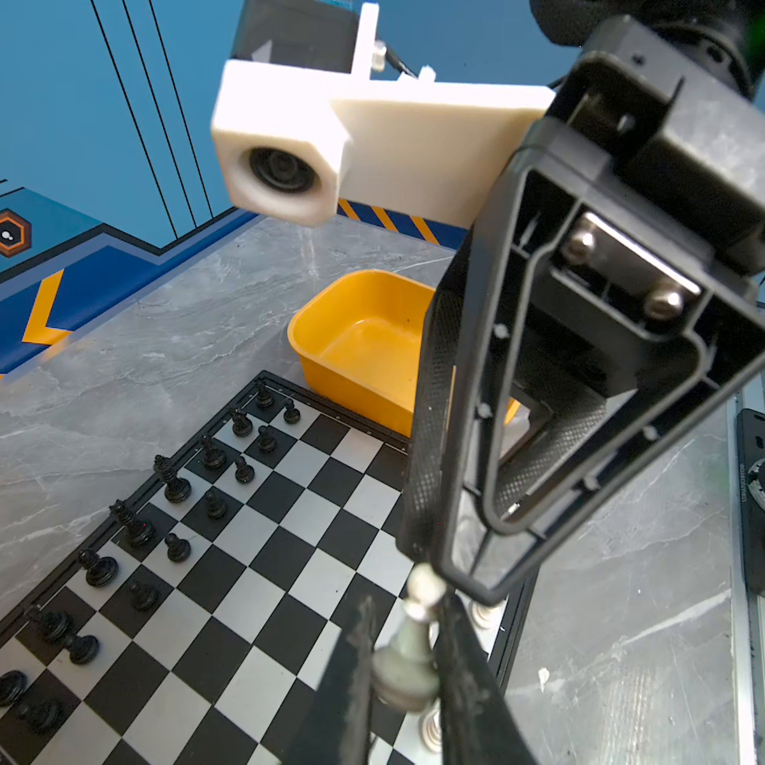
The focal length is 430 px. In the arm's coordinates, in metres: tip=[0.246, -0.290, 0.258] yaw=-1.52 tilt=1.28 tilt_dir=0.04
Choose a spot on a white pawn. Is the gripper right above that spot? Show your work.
White pawn: pixel (404, 662)
Where the gripper would land: (403, 622)
Error right in the picture ≈ 0.000 m
Error up in the picture ≈ -0.008 m
Picture right, in the arm's axes = (cos(yaw), sin(yaw)) = (cos(-1.52), sin(-1.52)) = (0.051, -0.999)
Picture up, in the arm's axes = (-sin(yaw), cos(yaw)) = (0.999, 0.051)
Move = error right × picture right + error up × picture up = 0.000 × (0.051, -0.999) + (-0.008) × (0.999, 0.051) = (-0.008, 0.000) m
New position = tip + move = (0.246, -0.290) + (-0.008, 0.000) = (0.238, -0.290) m
Distance to move = √((-0.008)² + 0.000²) = 0.008 m
Lined up (within 0.02 m)? 0.008 < 0.02, so yes
